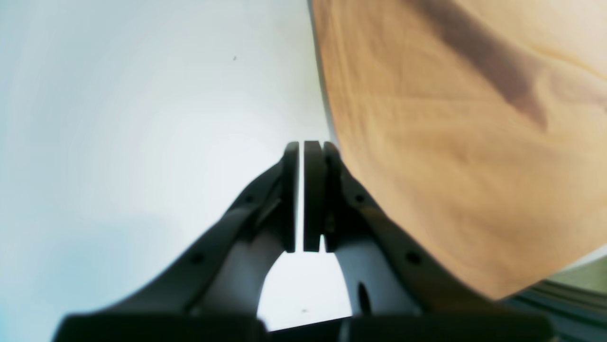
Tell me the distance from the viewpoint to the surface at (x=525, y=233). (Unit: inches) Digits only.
8.6
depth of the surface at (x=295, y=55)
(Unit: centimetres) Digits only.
20.0
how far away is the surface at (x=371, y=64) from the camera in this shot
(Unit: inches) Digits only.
8.3
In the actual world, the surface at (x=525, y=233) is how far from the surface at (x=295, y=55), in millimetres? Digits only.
244
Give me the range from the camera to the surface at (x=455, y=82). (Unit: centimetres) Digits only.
22.4
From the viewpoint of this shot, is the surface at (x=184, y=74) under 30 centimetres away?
Yes.
